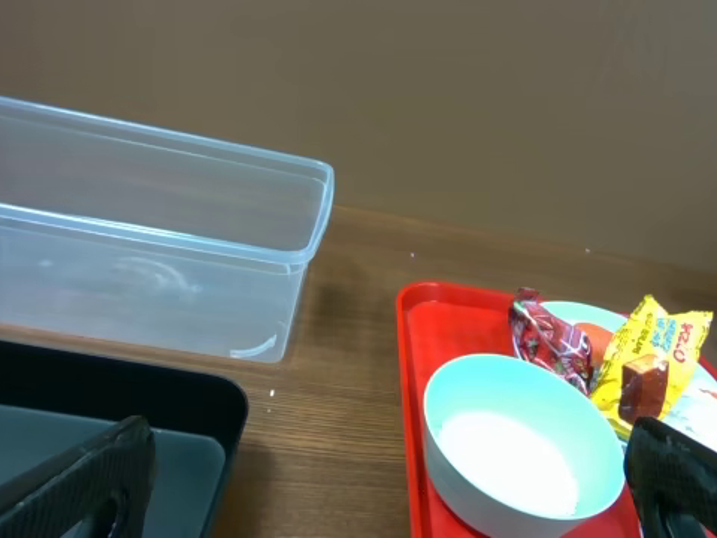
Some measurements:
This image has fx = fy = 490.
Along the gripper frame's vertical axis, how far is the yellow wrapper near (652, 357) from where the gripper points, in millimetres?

The gripper should go 125 mm down.

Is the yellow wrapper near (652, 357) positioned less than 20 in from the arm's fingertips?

Yes

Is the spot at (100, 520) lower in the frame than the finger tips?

Yes.

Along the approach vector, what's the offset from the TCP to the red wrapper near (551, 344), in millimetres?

Around 248 mm forward.

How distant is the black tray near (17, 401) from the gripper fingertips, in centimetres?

approx 28.0 cm

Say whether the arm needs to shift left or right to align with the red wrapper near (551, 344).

Right, that's it.

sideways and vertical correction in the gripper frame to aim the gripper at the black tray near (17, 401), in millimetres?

The in-plane displacement from the gripper axis to the black tray near (17, 401) amounts to 214 mm left and 114 mm down.

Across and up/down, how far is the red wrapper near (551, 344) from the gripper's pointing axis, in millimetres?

The gripper should go 124 mm right and 149 mm down.

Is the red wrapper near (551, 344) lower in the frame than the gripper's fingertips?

No.

